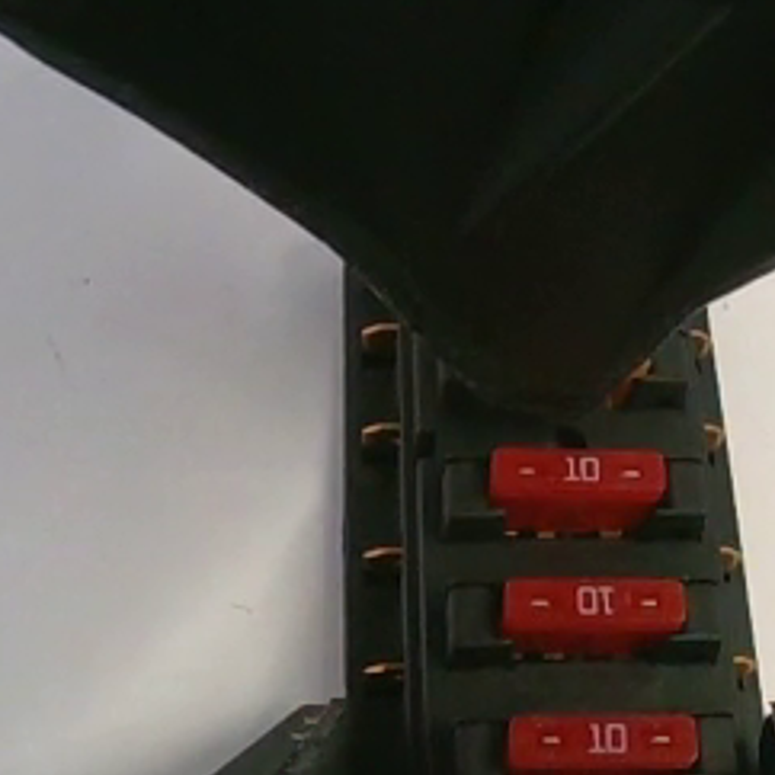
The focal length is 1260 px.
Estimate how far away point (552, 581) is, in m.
0.144
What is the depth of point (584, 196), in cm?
11.2
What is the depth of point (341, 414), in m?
0.182
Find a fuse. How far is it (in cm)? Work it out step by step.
Pixel: (542, 488)
Edges: (491, 491), (667, 491)
Span in pixels = 667 - 491 = 176 px
Real span ≈ 2.1 cm
Distance = focal length · real span / span in pixels = 1260 · 2.1 / 176 = 15.0 cm
